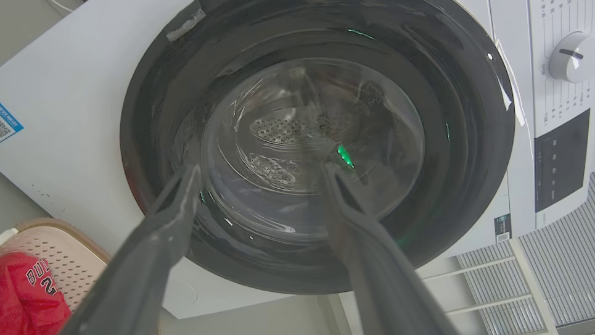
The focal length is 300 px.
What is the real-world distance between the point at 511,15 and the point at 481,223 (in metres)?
0.35

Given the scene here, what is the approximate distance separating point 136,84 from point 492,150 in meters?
0.43

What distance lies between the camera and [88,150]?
1.345 ft

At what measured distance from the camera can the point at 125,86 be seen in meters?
0.35

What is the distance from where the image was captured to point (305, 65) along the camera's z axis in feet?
1.17

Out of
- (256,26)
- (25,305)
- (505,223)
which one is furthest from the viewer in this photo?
(505,223)

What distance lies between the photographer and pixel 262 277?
52.2cm

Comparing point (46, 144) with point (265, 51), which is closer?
point (265, 51)

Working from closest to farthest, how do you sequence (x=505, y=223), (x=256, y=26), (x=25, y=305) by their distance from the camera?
(x=256, y=26) < (x=25, y=305) < (x=505, y=223)

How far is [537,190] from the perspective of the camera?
534 millimetres

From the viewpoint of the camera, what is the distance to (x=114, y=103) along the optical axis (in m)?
0.37

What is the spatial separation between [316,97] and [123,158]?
0.27 m

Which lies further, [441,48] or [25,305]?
[25,305]

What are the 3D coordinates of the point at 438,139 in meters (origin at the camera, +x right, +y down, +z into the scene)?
(0.175, -0.035, 0.397)

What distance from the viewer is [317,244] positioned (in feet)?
1.68

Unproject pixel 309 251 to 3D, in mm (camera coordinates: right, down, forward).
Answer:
(18, 139, 516)

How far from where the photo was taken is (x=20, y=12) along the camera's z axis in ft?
1.96

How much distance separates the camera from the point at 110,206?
0.48 metres

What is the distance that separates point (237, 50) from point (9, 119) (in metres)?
0.35

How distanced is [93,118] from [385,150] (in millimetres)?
408

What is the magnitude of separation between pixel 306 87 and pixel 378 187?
194 millimetres

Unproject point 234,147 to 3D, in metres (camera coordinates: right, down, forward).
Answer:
(-0.095, -0.031, 0.446)

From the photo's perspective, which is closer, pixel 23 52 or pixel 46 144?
pixel 23 52
